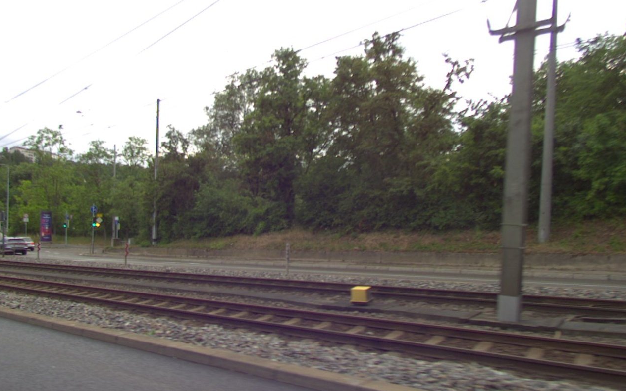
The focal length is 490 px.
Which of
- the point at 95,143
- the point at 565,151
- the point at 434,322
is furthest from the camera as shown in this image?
the point at 95,143

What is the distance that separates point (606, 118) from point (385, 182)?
11.7 m

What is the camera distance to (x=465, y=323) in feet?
27.7

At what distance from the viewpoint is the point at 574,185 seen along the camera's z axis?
72.2 feet

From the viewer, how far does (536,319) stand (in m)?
8.60

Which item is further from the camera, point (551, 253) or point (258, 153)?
point (258, 153)

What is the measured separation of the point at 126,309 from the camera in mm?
10009

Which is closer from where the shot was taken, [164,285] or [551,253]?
[164,285]

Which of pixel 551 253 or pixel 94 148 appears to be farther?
pixel 94 148

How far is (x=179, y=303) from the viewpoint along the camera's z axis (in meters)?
11.2

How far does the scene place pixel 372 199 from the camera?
87.2 ft

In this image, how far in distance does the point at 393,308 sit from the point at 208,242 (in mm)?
26179

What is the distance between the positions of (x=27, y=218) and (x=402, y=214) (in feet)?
183

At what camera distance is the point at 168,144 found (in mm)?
36964

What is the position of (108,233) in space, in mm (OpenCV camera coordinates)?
(-27643, 4912, 63842)

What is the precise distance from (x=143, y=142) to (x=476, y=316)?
64.1 meters

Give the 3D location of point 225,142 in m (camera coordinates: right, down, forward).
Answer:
(-8.11, -4.74, 45.08)

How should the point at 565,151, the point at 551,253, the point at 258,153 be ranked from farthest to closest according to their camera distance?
the point at 258,153 → the point at 565,151 → the point at 551,253

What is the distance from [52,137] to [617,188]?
6677 cm

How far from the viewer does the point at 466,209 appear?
23.3 meters

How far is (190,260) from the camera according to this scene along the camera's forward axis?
1305 inches

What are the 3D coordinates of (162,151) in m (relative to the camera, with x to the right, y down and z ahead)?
(-11.39, -3.23, 36.41)

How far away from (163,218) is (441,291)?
30.4 m
